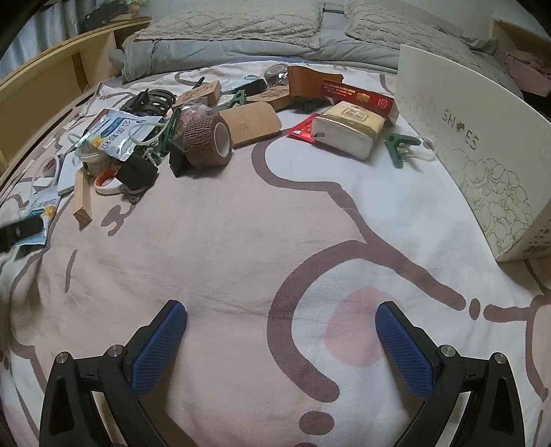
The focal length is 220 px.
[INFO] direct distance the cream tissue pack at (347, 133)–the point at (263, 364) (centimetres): 17.3
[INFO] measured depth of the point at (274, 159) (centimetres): 17.8
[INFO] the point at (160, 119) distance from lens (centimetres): 19.9
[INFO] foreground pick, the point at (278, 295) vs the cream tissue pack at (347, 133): point at (278, 295)
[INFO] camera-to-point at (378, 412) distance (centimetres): 6.1
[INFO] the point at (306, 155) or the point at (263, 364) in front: point at (263, 364)
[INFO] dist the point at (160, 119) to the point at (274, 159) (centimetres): 13.8
